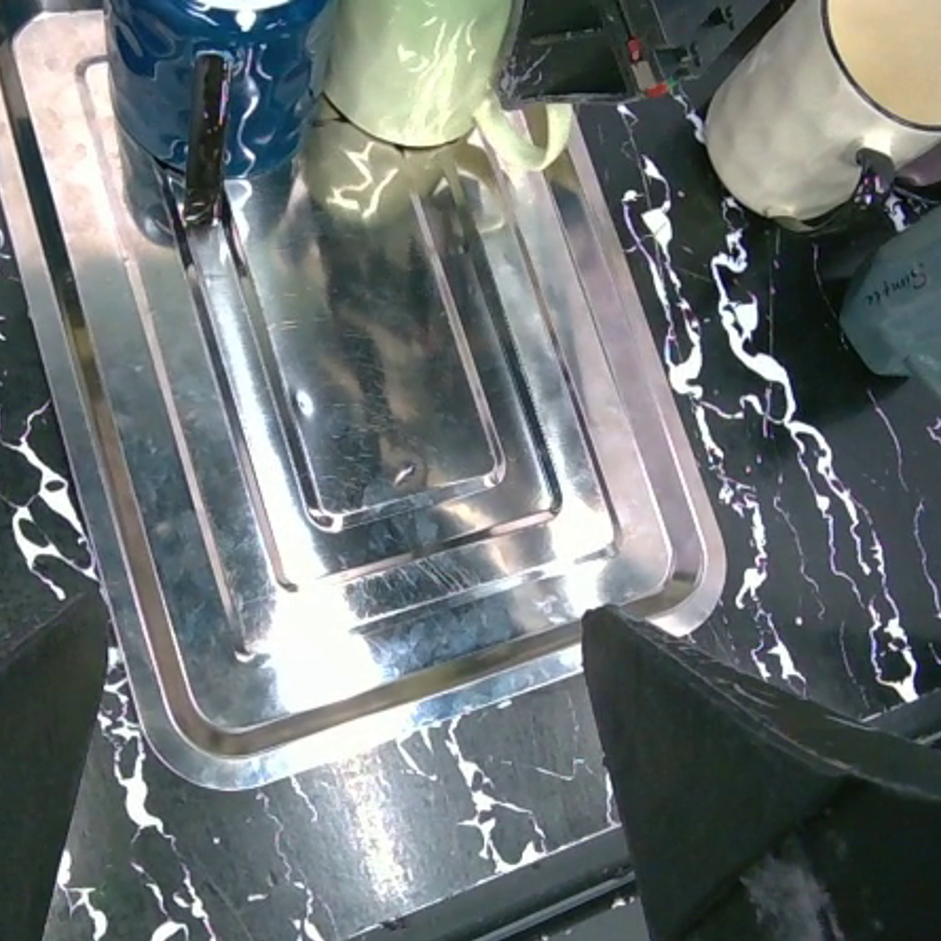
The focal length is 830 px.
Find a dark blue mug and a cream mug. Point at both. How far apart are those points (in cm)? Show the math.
Dark blue mug: at (210, 64), depth ≈ 27.7 cm
Cream mug: at (855, 96), depth ≈ 32.8 cm
Offset in the image plane ≈ 25.0 cm
Depth offset = 32.8 − 27.7 = 5.1 cm
Straight-line distance = √(offset in the image plane² + depth offset²) = √(25.0² + 5.1²) = 25.5 cm
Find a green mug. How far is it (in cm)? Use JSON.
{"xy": [421, 64], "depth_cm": 32.7}
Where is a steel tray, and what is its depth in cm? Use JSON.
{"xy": [379, 423], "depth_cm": 35.0}
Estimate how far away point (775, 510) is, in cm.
38.7
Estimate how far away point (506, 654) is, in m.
0.344
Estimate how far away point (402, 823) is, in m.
0.326
